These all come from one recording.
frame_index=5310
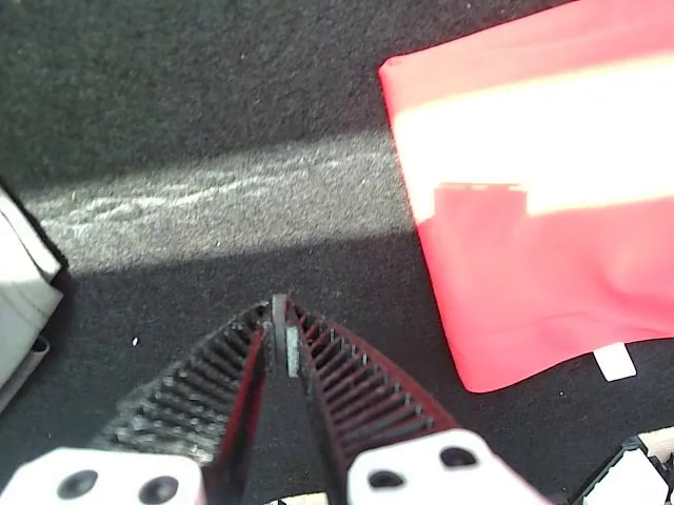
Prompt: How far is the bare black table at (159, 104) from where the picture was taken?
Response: 18.1 cm

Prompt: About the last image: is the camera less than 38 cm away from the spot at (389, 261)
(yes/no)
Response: yes

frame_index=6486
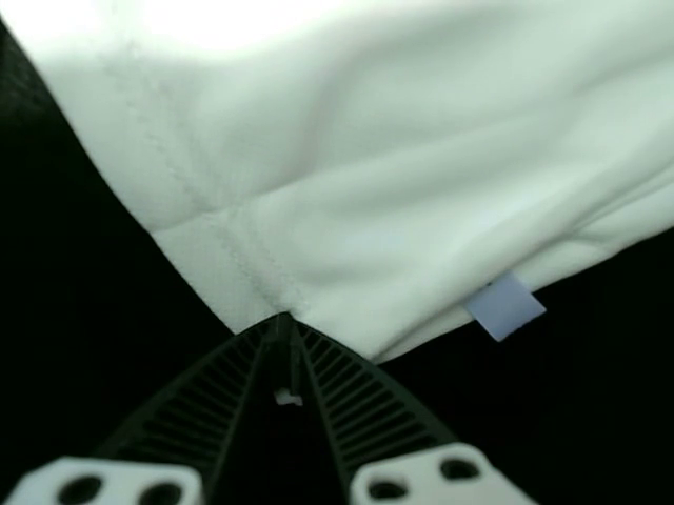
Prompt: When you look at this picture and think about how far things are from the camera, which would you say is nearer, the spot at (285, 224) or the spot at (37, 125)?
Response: the spot at (37, 125)

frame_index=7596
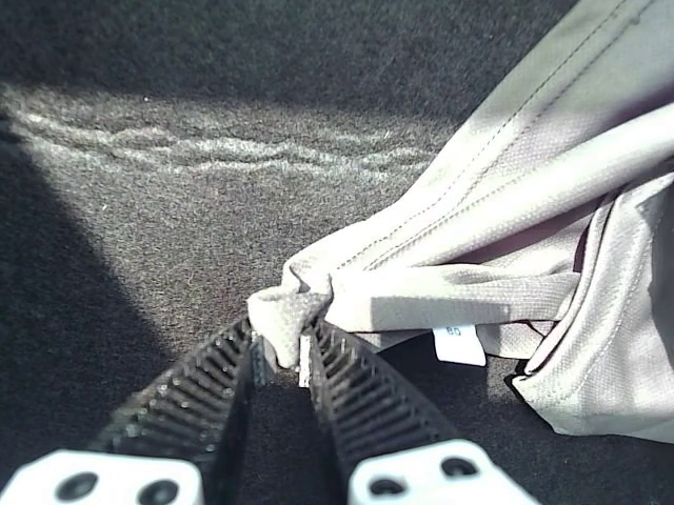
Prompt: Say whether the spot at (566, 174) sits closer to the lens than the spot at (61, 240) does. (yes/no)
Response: yes

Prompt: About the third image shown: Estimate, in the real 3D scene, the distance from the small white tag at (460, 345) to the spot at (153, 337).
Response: 11.0 cm

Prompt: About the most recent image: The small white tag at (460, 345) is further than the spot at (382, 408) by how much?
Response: 6.2 cm

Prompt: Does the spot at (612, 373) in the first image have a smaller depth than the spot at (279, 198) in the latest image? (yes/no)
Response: no

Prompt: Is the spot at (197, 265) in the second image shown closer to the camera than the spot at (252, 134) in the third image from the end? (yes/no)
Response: yes

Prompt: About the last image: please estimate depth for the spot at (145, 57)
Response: 15.0 cm

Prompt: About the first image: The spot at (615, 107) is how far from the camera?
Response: 18.1 cm

